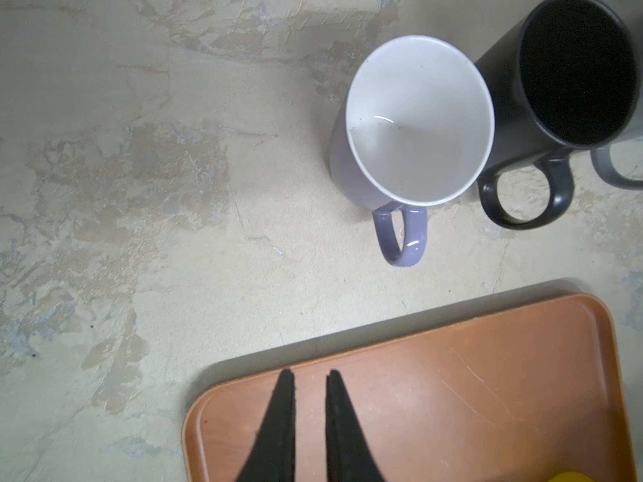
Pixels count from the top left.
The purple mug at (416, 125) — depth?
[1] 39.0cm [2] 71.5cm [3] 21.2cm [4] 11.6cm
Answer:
3
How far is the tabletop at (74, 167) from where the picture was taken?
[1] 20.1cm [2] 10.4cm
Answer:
1
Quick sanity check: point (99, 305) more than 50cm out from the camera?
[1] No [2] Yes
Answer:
1
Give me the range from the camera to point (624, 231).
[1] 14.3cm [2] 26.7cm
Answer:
2
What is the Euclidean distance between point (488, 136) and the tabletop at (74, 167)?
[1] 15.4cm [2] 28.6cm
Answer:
2
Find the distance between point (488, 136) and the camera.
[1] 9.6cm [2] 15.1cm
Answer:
2
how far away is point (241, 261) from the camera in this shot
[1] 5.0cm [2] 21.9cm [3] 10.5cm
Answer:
2
